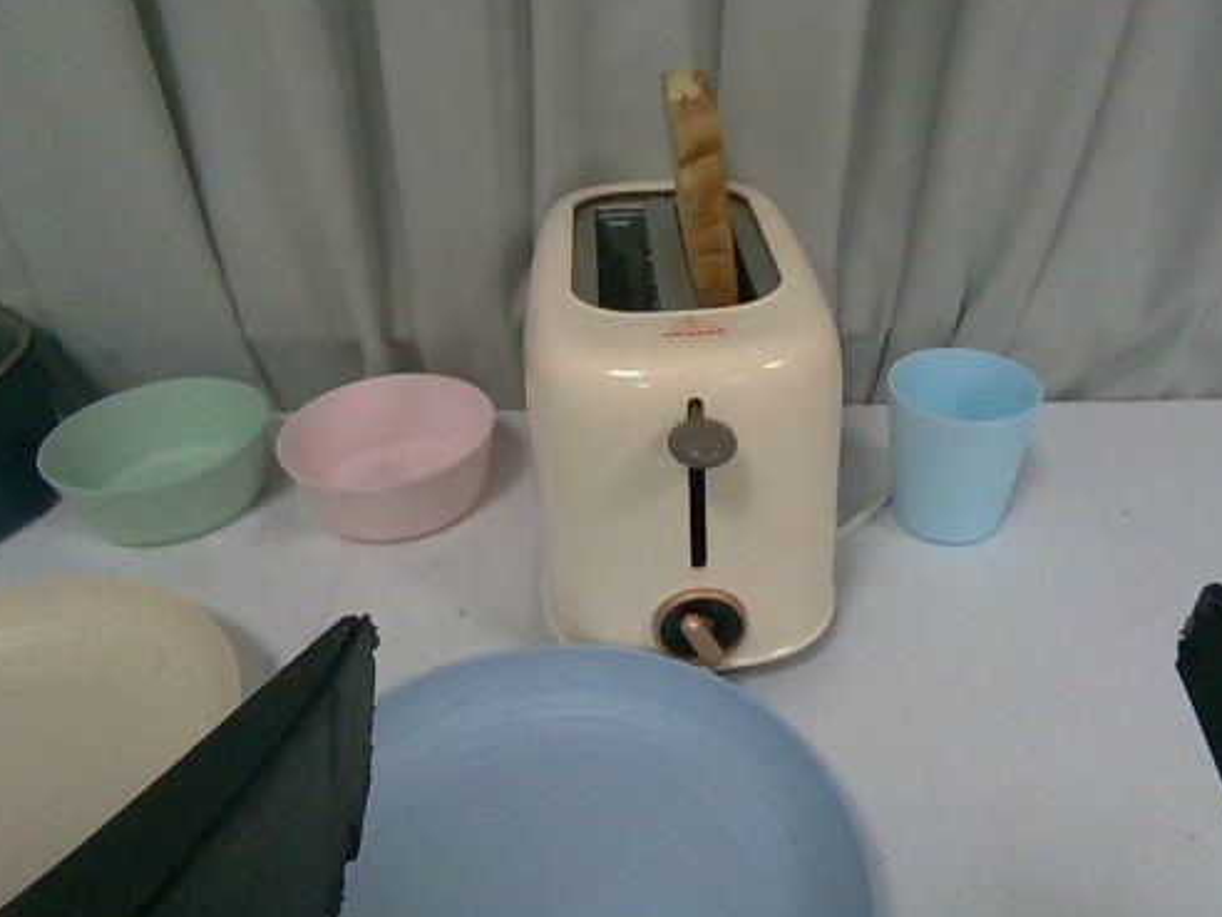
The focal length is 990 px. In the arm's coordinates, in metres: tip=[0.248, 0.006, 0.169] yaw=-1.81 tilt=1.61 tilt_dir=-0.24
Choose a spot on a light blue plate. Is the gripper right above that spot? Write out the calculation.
Light blue plate: at (589, 811)
Going straight down, the gripper lands: below the picture
Offset right in the picture ≈ -0.042 m
Offset up in the picture ≈ 0.179 m
Picture right, in the arm's axes = (cos(yaw), sin(yaw)) = (cos(-1.81), sin(-1.81)) = (-0.237, -0.972)
Picture up, in the arm's axes = (-sin(yaw), cos(yaw)) = (0.972, -0.237)
Move = offset right · picture right + offset up · picture up = -0.042 · (-0.237, -0.972) + 0.179 · (0.972, -0.237) = (0.184, -0.002) m
New position = tip + move = (0.248, 0.006) + (0.184, -0.002) = (0.432, 0.004) m
Distance to move = √(0.184² + (-0.002)²) = 0.184 m
Lined up (within 0.02 m)? 0.184 ≥ 0.02, so no
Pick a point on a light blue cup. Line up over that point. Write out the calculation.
Light blue cup: at (942, 456)
Going straight down, the gripper lands: below the picture
Offset right in the picture ≈ 0.125 m
Offset up in the picture ≈ 0.339 m
Picture right, in the arm's axes = (cos(yaw), sin(yaw)) = (cos(-1.81), sin(-1.81)) = (-0.237, -0.972)
Picture up, in the arm's axes = (-sin(yaw), cos(yaw)) = (0.972, -0.237)
Move = offset right · picture right + offset up · picture up = 0.125 · (-0.237, -0.972) + 0.339 · (0.972, -0.237) = (0.300, -0.202) m
New position = tip + move = (0.248, 0.006) + (0.300, -0.202) = (0.548, -0.196) m
Distance to move = √(0.300² + (-0.202)²) = 0.362 m
Lined up to begin with (within 0.02 m)? 0.362 ≥ 0.02, so no
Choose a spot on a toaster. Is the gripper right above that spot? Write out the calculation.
Toaster: at (684, 418)
Going straight down, the gripper lands: below the picture
Offset right in the picture ≈ -0.002 m
Offset up in the picture ≈ 0.238 m
Picture right, in the arm's axes = (cos(yaw), sin(yaw)) = (cos(-1.81), sin(-1.81)) = (-0.237, -0.972)
Picture up, in the arm's axes = (-sin(yaw), cos(yaw)) = (0.972, -0.237)
Move = offset right · picture right + offset up · picture up = -0.002 · (-0.237, -0.972) + 0.238 · (0.972, -0.237) = (0.232, -0.054) m
New position = tip + move = (0.248, 0.006) + (0.232, -0.054) = (0.480, -0.048) m
Distance to move = √(0.232² + (-0.054)²) = 0.238 m
Lined up (within 0.02 m)? 0.238 ≥ 0.02, so no
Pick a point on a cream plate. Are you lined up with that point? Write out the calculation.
Cream plate: at (31, 704)
Going straight down, the gripper lands: below the picture
Offset right in the picture ≈ -0.288 m
Offset up in the picture ≈ 0.237 m
Picture right, in the arm's axes = (cos(yaw), sin(yaw)) = (cos(-1.81), sin(-1.81)) = (-0.237, -0.972)
Picture up, in the arm's axes = (-sin(yaw), cos(yaw)) = (0.972, -0.237)
Move = offset right · picture right + offset up · picture up = -0.288 · (-0.237, -0.972) + 0.237 · (0.972, -0.237) = (0.299, 0.224) m
New position = tip + move = (0.248, 0.006) + (0.299, 0.224) = (0.547, 0.230) m
Distance to move = √(0.299² + 0.224²) = 0.374 m
Lined up (within 0.02 m)? 0.374 ≥ 0.02, so no
